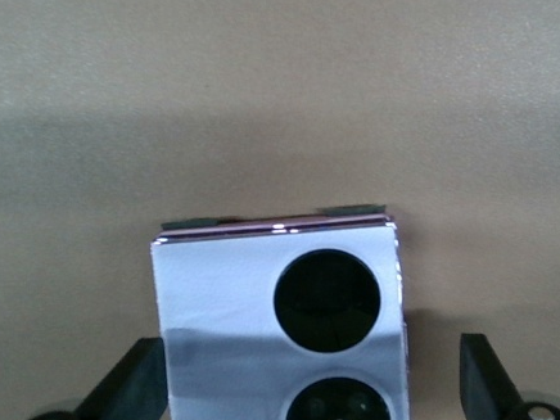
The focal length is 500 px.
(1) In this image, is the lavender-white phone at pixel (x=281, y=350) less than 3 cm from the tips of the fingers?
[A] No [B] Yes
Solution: [B] Yes
